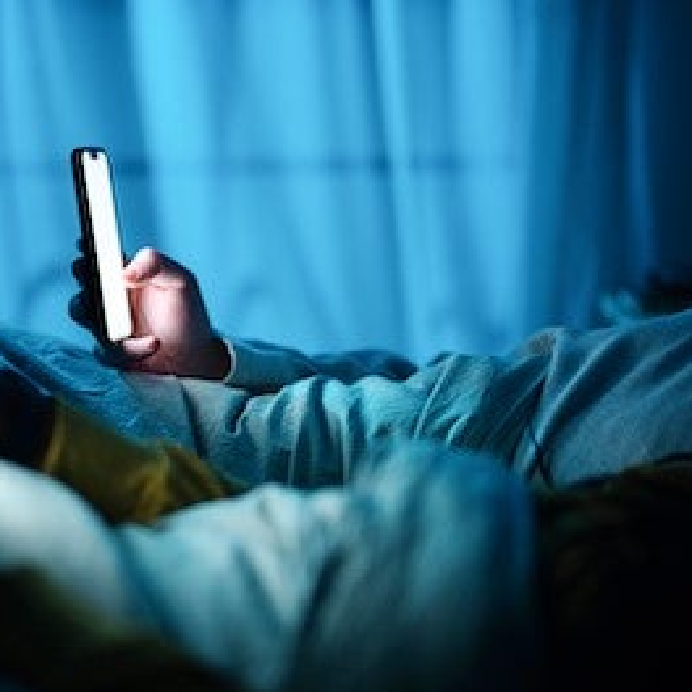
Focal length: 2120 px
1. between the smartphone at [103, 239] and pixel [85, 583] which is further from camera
the smartphone at [103, 239]
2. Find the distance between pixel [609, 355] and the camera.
1.49 metres
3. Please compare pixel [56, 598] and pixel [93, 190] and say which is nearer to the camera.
pixel [56, 598]
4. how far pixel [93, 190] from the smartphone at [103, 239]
0.04 metres
